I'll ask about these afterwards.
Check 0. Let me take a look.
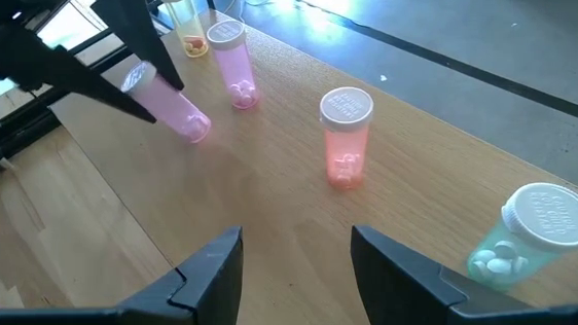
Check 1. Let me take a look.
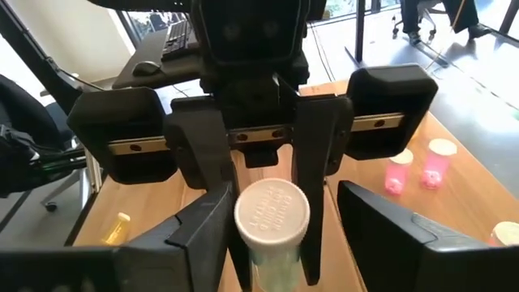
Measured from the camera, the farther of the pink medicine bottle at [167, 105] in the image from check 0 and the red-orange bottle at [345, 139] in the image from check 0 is the pink medicine bottle.
